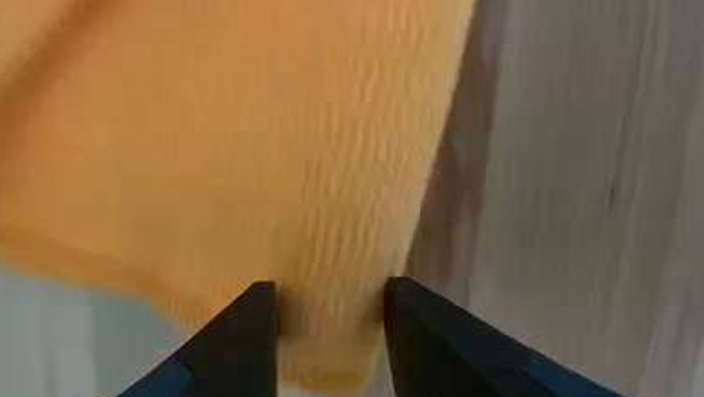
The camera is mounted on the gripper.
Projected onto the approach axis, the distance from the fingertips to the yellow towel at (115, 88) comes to 3.0 centimetres.
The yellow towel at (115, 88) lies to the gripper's left.
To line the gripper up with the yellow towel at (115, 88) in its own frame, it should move 4.4 centimetres left and 3.5 centimetres up.
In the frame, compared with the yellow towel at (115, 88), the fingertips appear lower.
